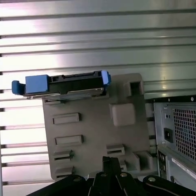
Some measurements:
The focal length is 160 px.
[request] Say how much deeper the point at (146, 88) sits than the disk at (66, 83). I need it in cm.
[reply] Looks like 15.4 cm.
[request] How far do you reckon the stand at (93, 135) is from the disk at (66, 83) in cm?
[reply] ~17.4 cm
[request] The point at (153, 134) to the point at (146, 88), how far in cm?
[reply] Just about 10.1 cm.
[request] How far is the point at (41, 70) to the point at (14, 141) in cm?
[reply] The distance is about 16.4 cm.
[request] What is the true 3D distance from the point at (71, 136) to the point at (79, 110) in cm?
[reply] Approximately 5.6 cm.
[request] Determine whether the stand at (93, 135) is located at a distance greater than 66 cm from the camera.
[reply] No
